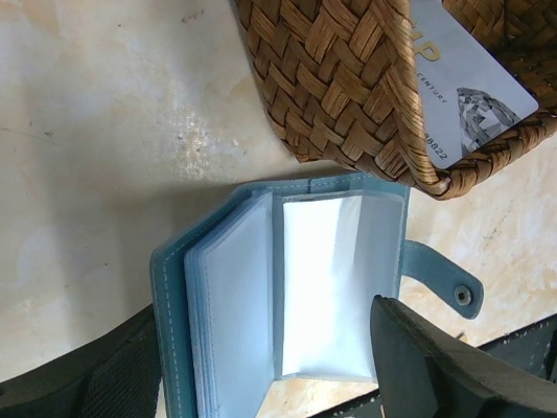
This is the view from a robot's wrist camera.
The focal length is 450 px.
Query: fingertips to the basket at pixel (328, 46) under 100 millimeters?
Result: yep
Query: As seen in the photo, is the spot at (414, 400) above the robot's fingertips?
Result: nope
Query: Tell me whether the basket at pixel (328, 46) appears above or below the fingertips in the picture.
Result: above
